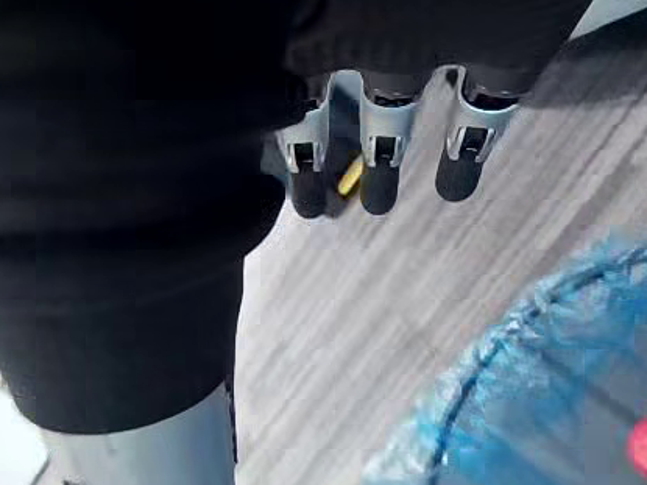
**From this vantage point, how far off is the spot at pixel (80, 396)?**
About 8.4 cm.

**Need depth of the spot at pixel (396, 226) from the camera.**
About 94.4 cm.

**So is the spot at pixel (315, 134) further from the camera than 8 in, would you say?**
Nope.

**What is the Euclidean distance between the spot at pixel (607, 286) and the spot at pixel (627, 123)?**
About 49.6 cm.

